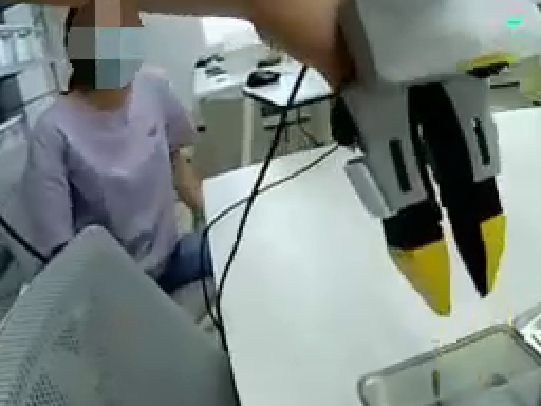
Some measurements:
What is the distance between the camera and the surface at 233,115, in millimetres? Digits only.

2461

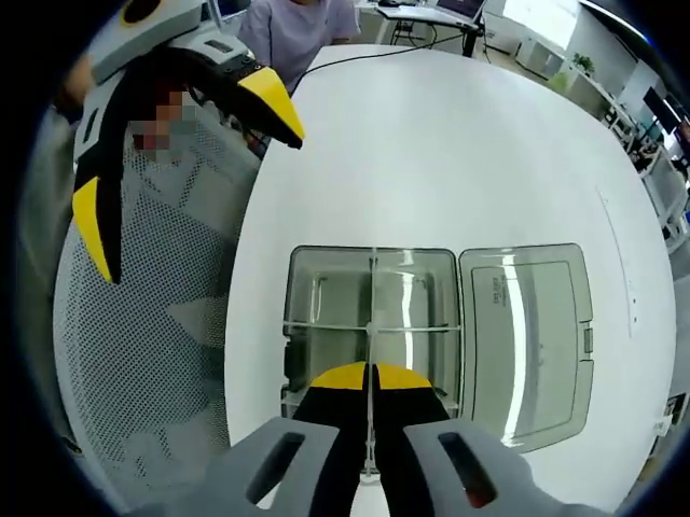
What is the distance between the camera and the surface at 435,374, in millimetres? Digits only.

164

